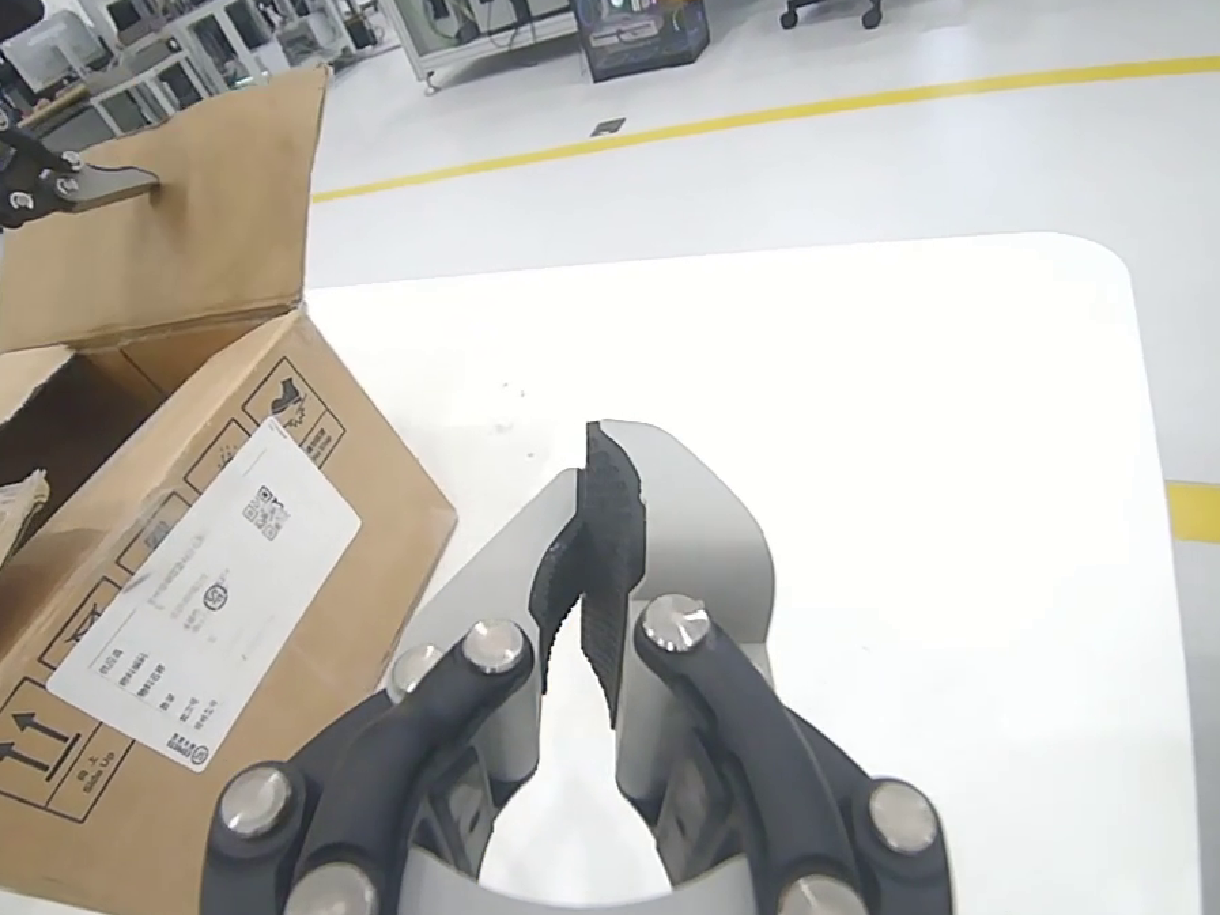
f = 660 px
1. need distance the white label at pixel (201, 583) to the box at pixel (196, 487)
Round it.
4 centimeters
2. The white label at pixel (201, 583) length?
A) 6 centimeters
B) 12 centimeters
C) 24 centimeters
B
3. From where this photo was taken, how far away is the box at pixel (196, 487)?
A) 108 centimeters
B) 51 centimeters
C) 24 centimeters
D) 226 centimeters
C
